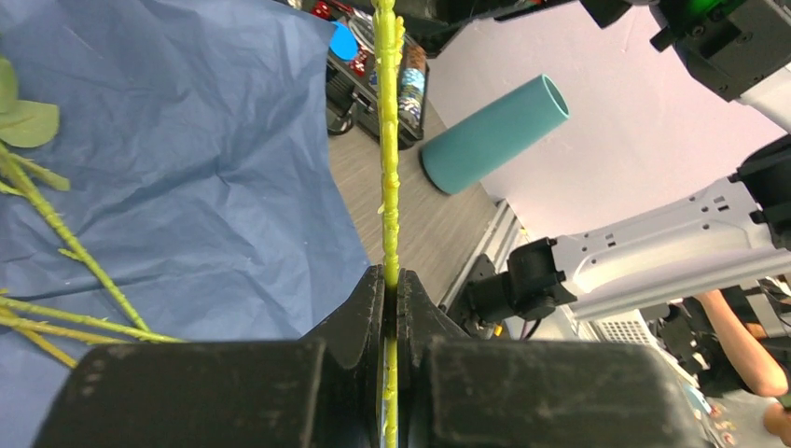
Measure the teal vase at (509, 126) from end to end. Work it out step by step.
True size ≈ 22.6 cm
Opposite edges: (426, 177), (561, 95)
Size in the image = √((561 - 426)² + (177 - 95)²) = 158 px
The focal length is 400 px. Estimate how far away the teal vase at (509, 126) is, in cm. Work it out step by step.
Depth = focal length × true size / size in the image = 400 × 22.6 / 158 = 57.2 cm
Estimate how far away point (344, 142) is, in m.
0.53
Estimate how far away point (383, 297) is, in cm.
12.0
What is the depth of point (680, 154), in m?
0.67
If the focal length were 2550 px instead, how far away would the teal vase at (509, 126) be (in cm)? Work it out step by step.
Depth = focal length × true size / size in the image = 2550 × 22.6 / 158 = 364.7 cm
